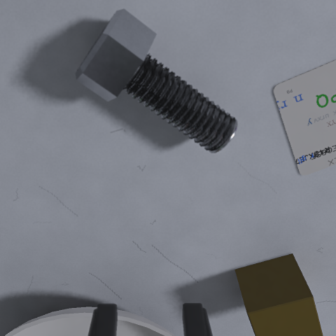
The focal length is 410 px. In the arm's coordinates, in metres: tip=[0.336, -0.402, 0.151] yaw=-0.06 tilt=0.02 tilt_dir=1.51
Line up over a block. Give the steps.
Block: pixel (279, 298)
Spot straight below the gripper: (148, 170)
Error right in the picture ~ 0.069 m
Error up in the picture ~ -0.061 m
Picture right, in the arm's axes = (cos(yaw), sin(yaw)) = (cos(-0.06), sin(-0.06)) = (0.998, -0.060)
Picture up, in the arm's axes = (-sin(yaw), cos(yaw)) = (0.060, 0.998)
Move = error right * picture right + error up * picture up = 0.069 * (0.998, -0.060) + (-0.061) * (0.060, 0.998) = (0.065, -0.065) m
Goal = tip + move = (0.336, -0.402) + (0.065, -0.065) = (0.401, -0.467) m
Distance to move = sqrt(0.065**2 + (-0.065)**2) = 0.092 m
Already lined up (within 0.02 m)? 0.092 >= 0.02, so no
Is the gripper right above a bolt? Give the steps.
Bolt: pixel (152, 82)
Spot straight below the gripper: (148, 170)
Error right in the picture ~ 0.002 m
Error up in the picture ~ 0.054 m
Picture right, in the arm's axes = (cos(yaw), sin(yaw)) = (cos(-0.06), sin(-0.06)) = (0.998, -0.060)
Picture up, in the arm's axes = (-sin(yaw), cos(yaw)) = (0.060, 0.998)
Move = error right * picture right + error up * picture up = 0.002 * (0.998, -0.060) + 0.054 * (0.060, 0.998) = (0.005, 0.054) m
Goal = tip + move = (0.336, -0.402) + (0.005, 0.054) = (0.341, -0.348) m
Distance to move = sqrt(0.005**2 + 0.054**2) = 0.054 m
Lined up (within 0.02 m)? 0.054 >= 0.02, so no
